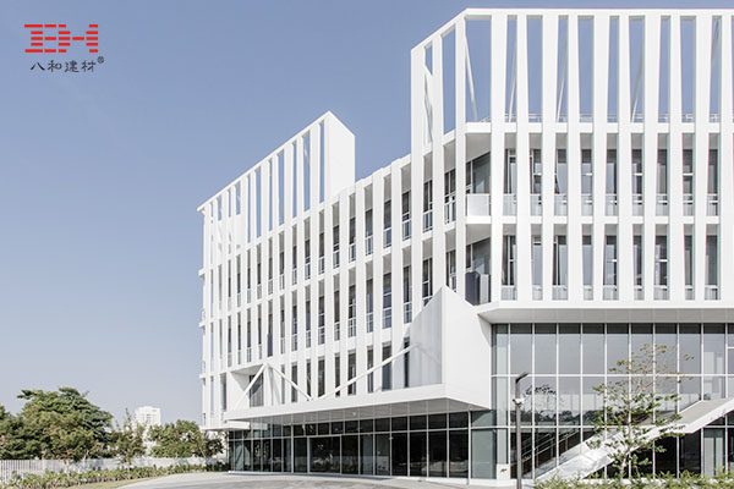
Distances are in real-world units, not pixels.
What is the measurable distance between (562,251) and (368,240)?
10915 mm

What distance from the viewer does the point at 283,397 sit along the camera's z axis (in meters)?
40.6

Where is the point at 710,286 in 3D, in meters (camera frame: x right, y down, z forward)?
(14.19, 1.74, 27.84)

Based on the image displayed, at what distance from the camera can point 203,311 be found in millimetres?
51500

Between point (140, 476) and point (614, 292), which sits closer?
point (614, 292)

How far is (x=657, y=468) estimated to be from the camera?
2750cm

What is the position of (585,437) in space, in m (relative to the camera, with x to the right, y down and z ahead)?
(9.03, 7.97, 27.86)

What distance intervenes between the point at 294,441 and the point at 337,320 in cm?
787

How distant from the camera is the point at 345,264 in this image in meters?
36.9

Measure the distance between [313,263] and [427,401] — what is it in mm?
14026

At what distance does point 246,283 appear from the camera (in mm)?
45781

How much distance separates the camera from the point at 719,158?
28078mm

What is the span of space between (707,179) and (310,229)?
21874mm

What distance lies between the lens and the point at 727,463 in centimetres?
2716

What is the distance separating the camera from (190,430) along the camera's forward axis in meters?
66.0

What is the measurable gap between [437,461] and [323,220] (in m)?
15.9

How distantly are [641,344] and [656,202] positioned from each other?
6.04 m

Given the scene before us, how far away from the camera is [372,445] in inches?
1348

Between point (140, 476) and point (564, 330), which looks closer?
point (564, 330)

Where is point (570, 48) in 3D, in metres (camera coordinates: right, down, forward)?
(8.89, -8.57, 29.41)
